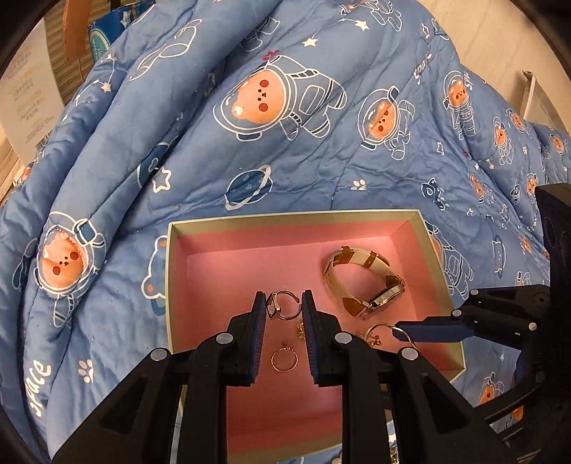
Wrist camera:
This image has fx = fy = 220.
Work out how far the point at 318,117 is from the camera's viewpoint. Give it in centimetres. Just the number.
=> 17.2
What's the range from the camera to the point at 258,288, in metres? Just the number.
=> 0.161
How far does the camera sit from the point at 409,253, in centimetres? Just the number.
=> 18.0
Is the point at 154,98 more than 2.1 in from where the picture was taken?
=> Yep
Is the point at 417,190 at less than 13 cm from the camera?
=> Nope
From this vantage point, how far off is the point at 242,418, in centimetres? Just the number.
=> 11.5
